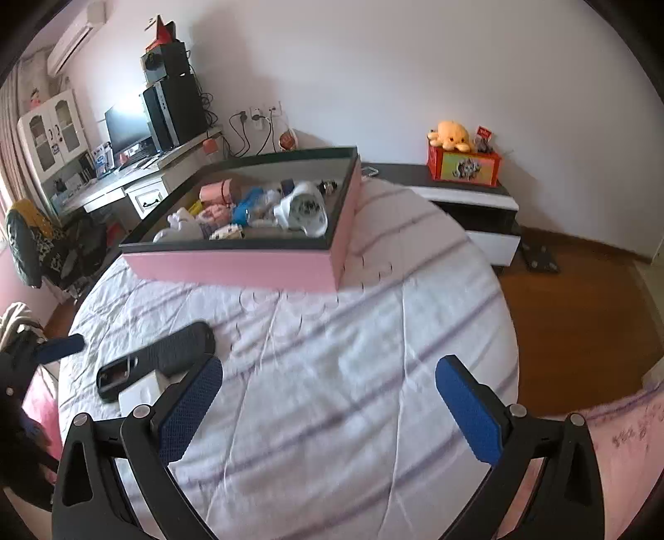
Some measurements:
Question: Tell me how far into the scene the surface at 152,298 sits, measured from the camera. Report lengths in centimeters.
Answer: around 25.1cm

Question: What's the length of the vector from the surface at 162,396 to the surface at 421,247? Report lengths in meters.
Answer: around 0.245m

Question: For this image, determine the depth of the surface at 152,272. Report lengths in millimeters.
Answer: around 263mm

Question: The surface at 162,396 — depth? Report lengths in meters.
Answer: around 0.070m

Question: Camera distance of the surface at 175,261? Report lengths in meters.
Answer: around 0.237m

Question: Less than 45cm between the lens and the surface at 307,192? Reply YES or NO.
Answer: YES

